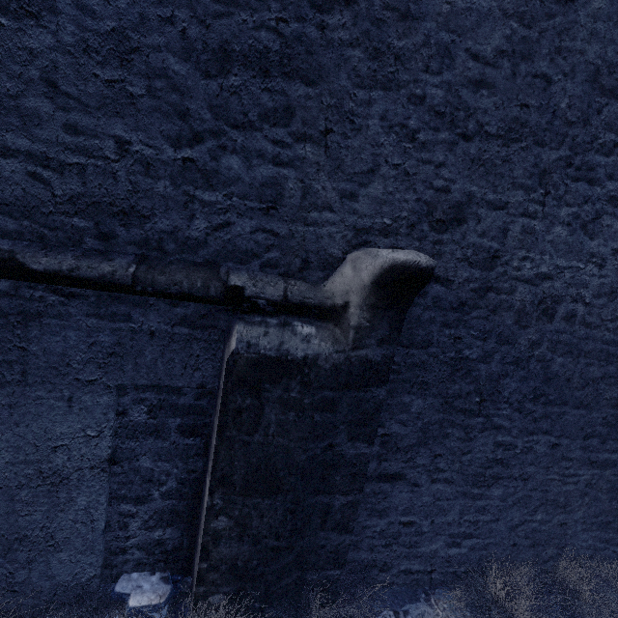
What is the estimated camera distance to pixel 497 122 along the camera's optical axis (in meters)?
2.37

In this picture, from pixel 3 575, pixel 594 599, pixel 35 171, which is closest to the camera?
pixel 35 171

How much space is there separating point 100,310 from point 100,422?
830mm

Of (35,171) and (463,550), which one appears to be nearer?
(35,171)

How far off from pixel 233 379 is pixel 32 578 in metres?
2.21

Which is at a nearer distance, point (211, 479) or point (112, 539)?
point (211, 479)

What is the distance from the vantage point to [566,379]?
3.03 meters

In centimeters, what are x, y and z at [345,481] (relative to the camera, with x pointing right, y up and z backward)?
(29, -139, -249)

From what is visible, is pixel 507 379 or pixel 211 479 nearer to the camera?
pixel 211 479

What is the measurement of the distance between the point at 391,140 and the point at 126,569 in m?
4.04

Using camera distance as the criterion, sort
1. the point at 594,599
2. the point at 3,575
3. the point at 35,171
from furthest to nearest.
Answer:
the point at 594,599 > the point at 3,575 > the point at 35,171

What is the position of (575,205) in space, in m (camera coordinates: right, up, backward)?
(2.27, 0.88, -2.63)

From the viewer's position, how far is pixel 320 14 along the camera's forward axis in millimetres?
2008

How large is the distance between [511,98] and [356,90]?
1.23 metres

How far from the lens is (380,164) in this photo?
2268mm

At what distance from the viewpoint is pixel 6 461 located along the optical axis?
2.10m

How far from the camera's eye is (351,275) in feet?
7.44

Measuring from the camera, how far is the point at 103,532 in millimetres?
2422

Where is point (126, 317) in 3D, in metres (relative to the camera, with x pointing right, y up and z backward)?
(-1.25, -0.06, -2.13)

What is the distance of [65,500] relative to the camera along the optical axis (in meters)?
2.27

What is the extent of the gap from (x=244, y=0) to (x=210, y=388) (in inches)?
102

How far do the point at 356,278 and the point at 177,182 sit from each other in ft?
4.46

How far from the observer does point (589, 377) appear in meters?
3.07
